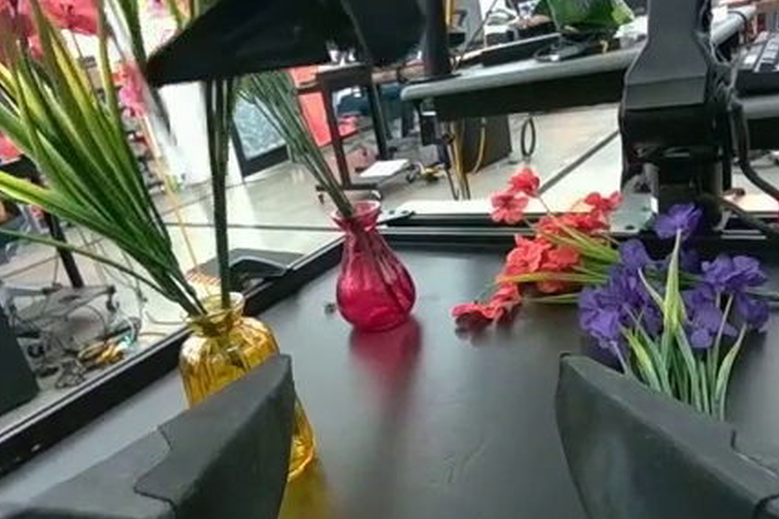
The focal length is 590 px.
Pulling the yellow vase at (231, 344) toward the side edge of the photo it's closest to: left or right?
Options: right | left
left
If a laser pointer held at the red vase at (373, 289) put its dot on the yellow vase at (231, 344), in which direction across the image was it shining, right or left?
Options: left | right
left
